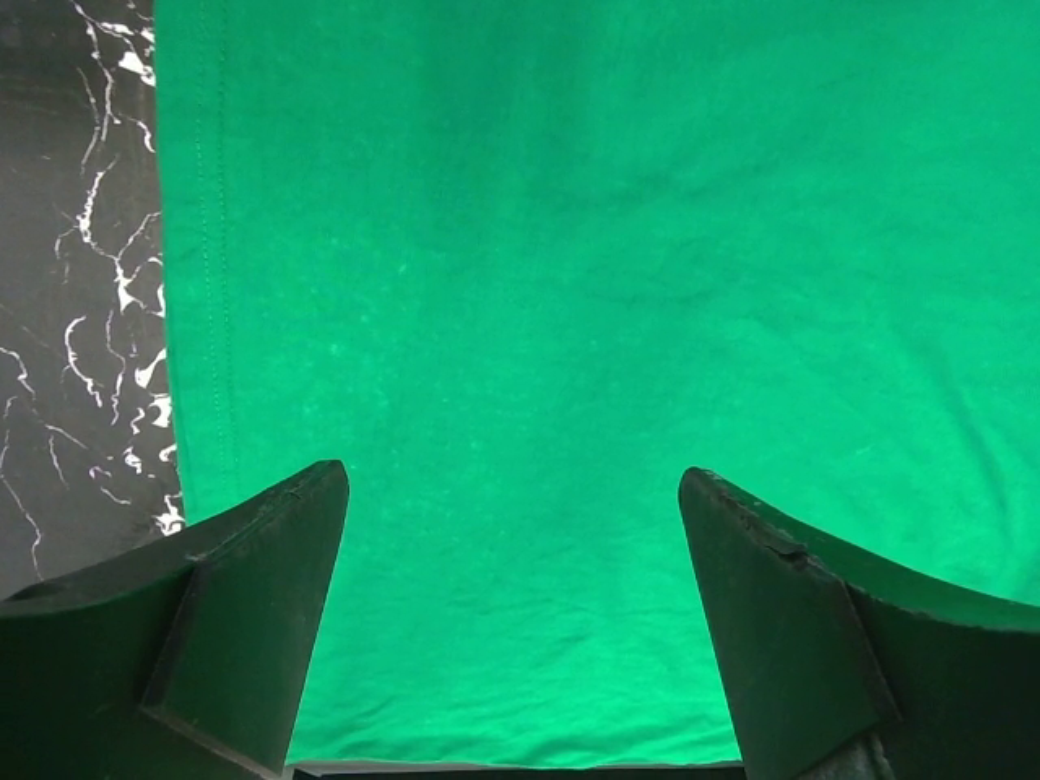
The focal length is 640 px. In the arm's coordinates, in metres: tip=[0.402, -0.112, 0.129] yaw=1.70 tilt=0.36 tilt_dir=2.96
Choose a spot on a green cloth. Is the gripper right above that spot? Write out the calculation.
Green cloth: at (525, 259)
Spot straight below the gripper: (484, 300)
Error right in the picture ≈ 0.016 m
Error up in the picture ≈ 0.016 m
Picture right, in the arm's axes = (cos(yaw), sin(yaw)) = (cos(1.70), sin(1.70)) = (-0.129, 0.992)
Picture up, in the arm's axes = (-sin(yaw), cos(yaw)) = (-0.992, -0.129)
Move = error right · picture right + error up · picture up = 0.016 · (-0.129, 0.992) + 0.016 · (-0.992, -0.129) = (-0.018, 0.014) m
New position = tip + move = (0.402, -0.112) + (-0.018, 0.014) = (0.384, -0.098) m
Length of the move = √((-0.018)² + 0.014²) = 0.023 m
Lined up (within 0.02 m)? 0.023 ≥ 0.02, so no
